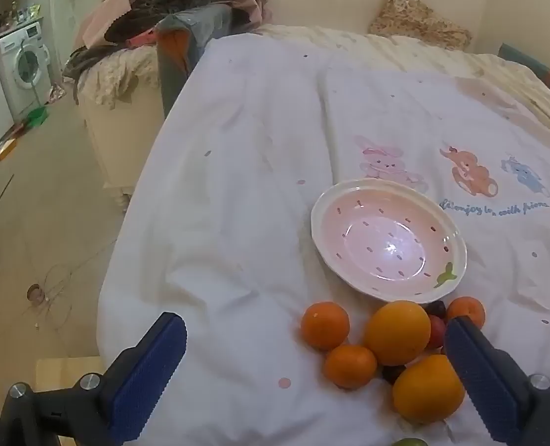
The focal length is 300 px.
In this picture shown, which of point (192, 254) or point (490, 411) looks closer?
point (490, 411)

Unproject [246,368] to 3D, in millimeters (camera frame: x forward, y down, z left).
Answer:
(222, 116, 26)

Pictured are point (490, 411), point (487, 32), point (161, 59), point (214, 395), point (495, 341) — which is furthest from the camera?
point (487, 32)

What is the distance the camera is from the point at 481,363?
68mm

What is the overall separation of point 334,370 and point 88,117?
3.099ft

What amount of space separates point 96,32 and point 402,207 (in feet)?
3.017

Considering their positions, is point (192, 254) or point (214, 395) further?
point (192, 254)

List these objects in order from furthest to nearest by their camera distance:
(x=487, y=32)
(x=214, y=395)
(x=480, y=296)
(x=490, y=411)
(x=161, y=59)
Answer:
(x=487, y=32) > (x=161, y=59) > (x=480, y=296) > (x=214, y=395) > (x=490, y=411)

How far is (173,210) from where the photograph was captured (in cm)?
35.2

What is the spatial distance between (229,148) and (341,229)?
0.648 feet

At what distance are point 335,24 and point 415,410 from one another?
5.725ft

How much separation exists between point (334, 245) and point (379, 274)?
0.206 feet

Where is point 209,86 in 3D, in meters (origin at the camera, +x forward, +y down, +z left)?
(0.487, -0.236, 0.120)

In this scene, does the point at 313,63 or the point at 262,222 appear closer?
the point at 262,222

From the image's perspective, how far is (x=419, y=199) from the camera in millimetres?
391

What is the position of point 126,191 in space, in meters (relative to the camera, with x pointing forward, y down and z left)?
(0.995, -0.113, 0.536)

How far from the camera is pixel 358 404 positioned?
0.212 metres

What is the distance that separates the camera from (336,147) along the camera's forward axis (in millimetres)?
483

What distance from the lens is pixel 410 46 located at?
1026 mm

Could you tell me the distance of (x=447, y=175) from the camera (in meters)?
0.448

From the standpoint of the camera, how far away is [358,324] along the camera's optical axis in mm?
274

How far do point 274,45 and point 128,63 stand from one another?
406 millimetres

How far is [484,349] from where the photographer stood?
0.230 ft
